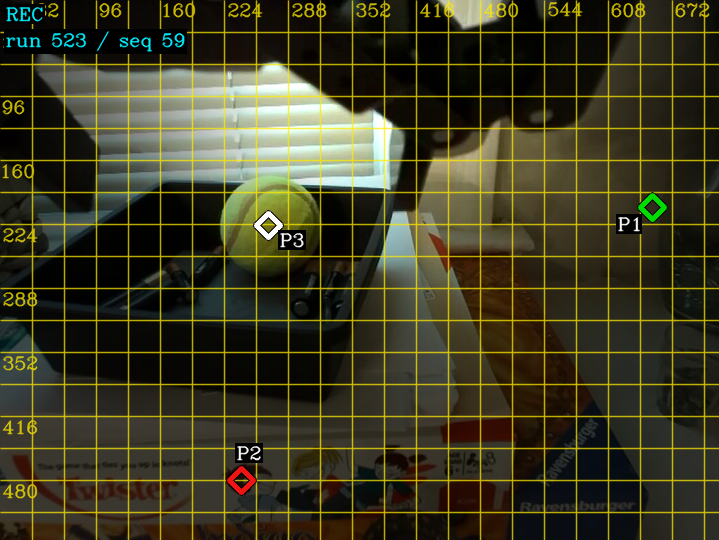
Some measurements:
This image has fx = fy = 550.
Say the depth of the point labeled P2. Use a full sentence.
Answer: The estimated depth of the point labeled P2 from the camera is 26.2 cm.
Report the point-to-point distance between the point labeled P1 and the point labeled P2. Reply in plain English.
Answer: Straight-line distance, the point labeled P1 to the point labeled P2: 46.5 cm.
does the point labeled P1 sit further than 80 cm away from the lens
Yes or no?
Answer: No
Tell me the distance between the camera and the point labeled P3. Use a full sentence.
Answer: The point labeled P3 is at a depth of 32.3 cm.
